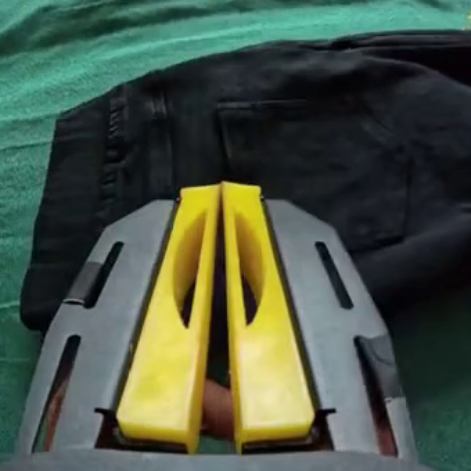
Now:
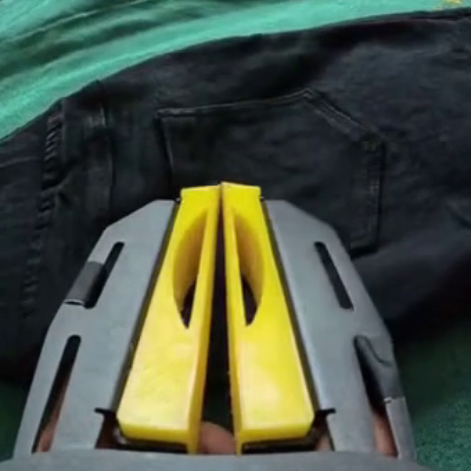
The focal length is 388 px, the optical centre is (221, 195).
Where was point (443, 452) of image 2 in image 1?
[447, 405]
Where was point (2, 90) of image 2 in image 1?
[53, 57]
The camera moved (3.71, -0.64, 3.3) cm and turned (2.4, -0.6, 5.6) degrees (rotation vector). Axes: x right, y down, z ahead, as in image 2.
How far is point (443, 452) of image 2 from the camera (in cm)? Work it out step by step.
Match in image 1: (447, 405)
Lens distortion: too large to triangulate
Estimated depth ≈ 13.8 cm
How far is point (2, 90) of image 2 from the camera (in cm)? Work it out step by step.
Match in image 1: (53, 57)
Lens distortion: too large to triangulate
Estimated depth ≈ 35.5 cm
